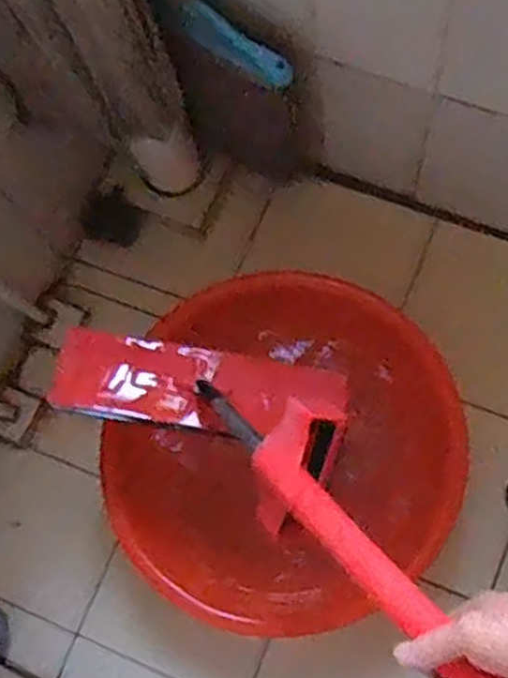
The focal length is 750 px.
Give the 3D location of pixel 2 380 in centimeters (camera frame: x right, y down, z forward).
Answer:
(-39.4, 6.8, 120.2)

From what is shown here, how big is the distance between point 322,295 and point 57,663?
0.677 metres

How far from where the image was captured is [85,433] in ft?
4.127

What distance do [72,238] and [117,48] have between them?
0.478 meters

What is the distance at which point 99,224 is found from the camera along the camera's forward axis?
51.73 inches

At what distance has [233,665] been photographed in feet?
3.595

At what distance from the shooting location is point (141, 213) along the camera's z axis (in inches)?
52.05

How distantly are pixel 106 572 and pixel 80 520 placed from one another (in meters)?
0.096

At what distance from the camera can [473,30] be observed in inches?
36.22

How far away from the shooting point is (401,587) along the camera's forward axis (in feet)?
1.787

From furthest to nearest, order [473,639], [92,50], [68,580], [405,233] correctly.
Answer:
[405,233], [68,580], [92,50], [473,639]

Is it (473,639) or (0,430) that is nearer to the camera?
(473,639)

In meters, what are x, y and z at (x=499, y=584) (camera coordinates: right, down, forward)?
(0.376, 0.377, 1.106)

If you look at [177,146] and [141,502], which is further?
[177,146]

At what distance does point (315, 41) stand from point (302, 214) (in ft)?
1.144

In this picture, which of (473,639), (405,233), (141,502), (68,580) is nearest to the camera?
(473,639)

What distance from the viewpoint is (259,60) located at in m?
0.986

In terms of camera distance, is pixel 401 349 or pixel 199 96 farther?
pixel 199 96

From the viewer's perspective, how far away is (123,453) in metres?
1.095

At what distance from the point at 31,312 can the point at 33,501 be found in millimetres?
299

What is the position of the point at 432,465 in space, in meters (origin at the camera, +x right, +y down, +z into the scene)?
(0.260, 0.185, 1.071)

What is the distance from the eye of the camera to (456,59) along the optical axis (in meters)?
0.972

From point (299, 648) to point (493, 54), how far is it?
854 millimetres
